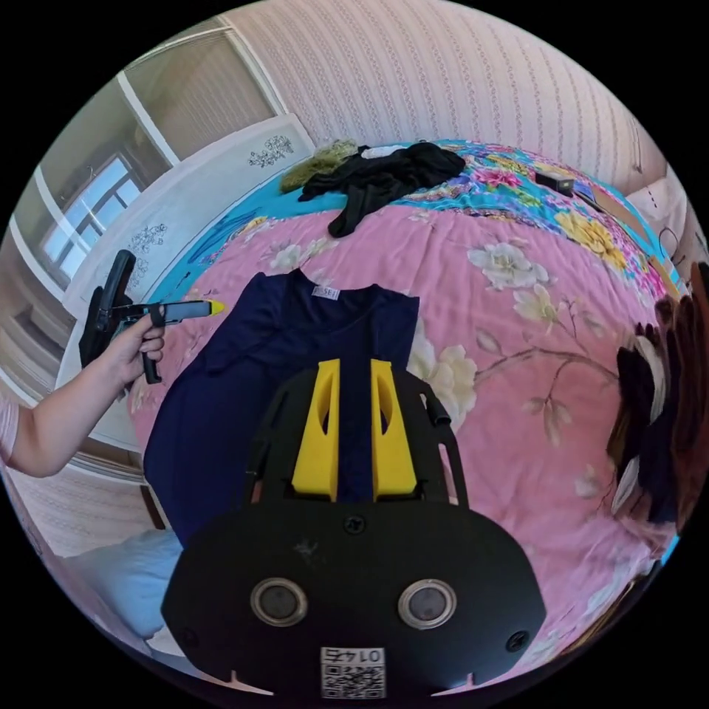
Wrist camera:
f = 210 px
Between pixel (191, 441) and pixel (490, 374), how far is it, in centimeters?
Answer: 41.4
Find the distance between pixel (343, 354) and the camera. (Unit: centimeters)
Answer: 25.7
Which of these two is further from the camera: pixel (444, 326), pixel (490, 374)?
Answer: pixel (444, 326)
